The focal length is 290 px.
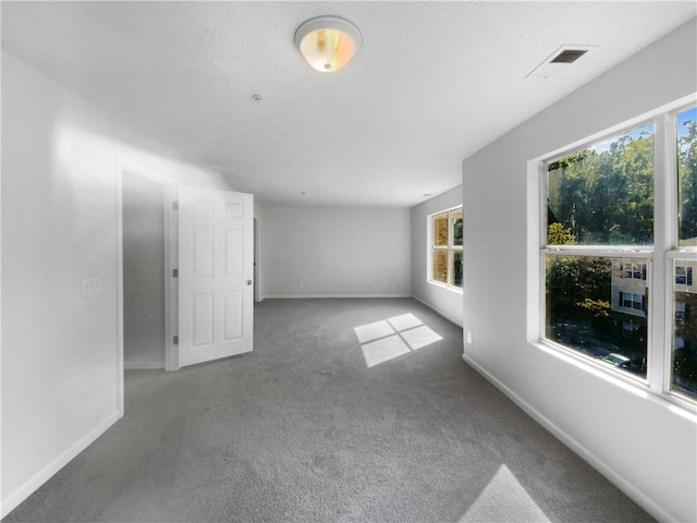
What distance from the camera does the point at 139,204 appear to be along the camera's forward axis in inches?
123

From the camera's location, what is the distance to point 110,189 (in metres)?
2.20

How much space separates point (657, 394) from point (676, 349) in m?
0.26

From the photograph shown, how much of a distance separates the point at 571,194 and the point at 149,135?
135 inches

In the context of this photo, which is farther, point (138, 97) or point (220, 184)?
point (220, 184)

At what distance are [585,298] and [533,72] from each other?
1.51 meters

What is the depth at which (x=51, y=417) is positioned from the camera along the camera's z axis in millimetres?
1706

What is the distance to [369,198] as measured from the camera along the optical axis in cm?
602

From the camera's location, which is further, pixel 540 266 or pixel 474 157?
pixel 474 157

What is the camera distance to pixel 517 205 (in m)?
2.41

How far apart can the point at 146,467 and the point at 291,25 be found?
8.46 feet

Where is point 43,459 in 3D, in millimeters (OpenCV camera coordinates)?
(-1763, 1141, 1646)

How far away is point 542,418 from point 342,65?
8.91 feet

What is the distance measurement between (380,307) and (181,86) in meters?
5.38

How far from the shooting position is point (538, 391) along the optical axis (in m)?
2.20

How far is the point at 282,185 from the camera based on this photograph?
4699mm

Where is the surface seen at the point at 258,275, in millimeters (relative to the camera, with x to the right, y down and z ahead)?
(-2219, 336, 7043)

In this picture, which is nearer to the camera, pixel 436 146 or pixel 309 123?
pixel 309 123

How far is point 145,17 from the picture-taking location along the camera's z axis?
4.09 ft

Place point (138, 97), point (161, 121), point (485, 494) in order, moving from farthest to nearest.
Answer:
point (161, 121)
point (138, 97)
point (485, 494)

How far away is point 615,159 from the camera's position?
5.74 feet

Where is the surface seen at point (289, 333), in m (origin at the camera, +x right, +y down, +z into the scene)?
(-0.95, 1.16, 4.55)

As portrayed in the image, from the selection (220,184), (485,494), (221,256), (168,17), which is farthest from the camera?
(220,184)
